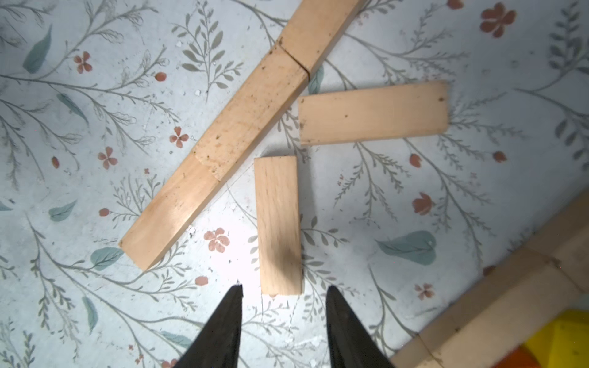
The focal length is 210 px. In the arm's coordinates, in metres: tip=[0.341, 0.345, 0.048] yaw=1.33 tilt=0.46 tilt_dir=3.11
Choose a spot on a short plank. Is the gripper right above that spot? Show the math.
Short plank: at (277, 223)
Where the gripper would land: (290, 274)
Error right in the picture ≈ -0.008 m
Error up in the picture ≈ 0.028 m
Picture right, in the arm's axes = (cos(yaw), sin(yaw)) = (cos(1.33), sin(1.33)) = (0.238, 0.971)
Picture up, in the arm's axes = (-sin(yaw), cos(yaw)) = (-0.971, 0.238)
Move = error right * picture right + error up * picture up = -0.008 * (0.238, 0.971) + 0.028 * (-0.971, 0.238) = (-0.029, -0.001) m
Goal = tip + move = (0.341, 0.345) + (-0.029, -0.001) = (0.312, 0.344) m
Length of the move = sqrt((-0.029)^2 + (-0.001)^2) = 0.029 m
Lined up (within 0.02 m)? 0.029 >= 0.02, so no
